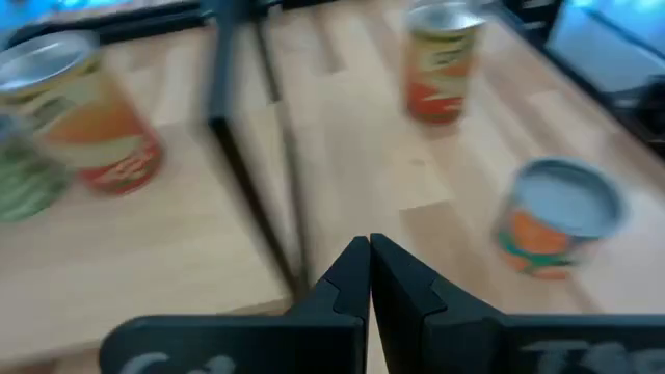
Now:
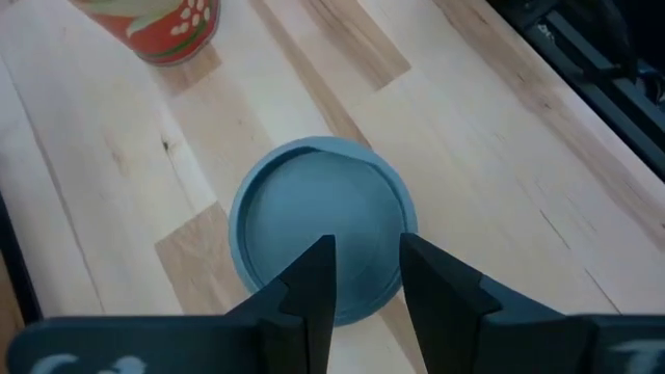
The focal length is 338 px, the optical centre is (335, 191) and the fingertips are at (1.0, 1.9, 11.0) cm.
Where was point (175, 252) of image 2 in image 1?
[413, 219]
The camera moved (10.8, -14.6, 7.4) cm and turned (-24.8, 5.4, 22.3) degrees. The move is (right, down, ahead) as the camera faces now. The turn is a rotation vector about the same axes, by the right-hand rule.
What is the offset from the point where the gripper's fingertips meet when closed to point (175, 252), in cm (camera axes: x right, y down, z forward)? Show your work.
Same point in image 1: (413, 219)
Lens distortion: small
Corrected for the turn = (413, 219) rotated by (24.8, -5.4, -22.3) degrees = (360, 44)
Shift in y = 44 - 252 = -208 px
Pixels from centre = 44 - 191 = -147 px
Depth = (focal length * move down - pixels from centre * move ahead) / shift = (338 * (-14.6) - (-147) * 7.4) / (-208) = (-4934.8 - (-1087.8)) / (-208) = -3847 / (-208) = 18.5 cm
Right of the camera ~ -8.9 cm
Down from the camera ~ 3.4 cm
Offset = (right, down, depth) - fingertips = (-8.9, 3.4, 18.5) - (1.0, 1.9, 11.0) = (-9.9, 1.5, 7.5) cm
If I closed now, would that point be between the fingertips? no
